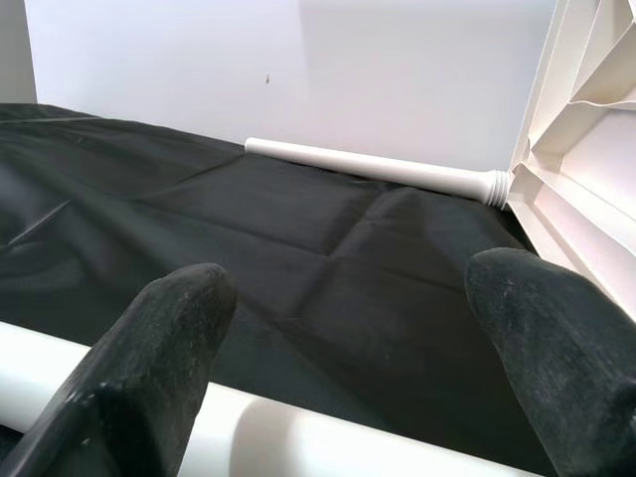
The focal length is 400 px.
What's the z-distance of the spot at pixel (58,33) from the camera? 31.8 in.
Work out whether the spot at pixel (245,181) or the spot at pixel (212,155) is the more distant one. The spot at pixel (212,155).
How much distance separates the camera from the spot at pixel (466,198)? 18.8 in.
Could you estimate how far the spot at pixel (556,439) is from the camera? 2.6 in.
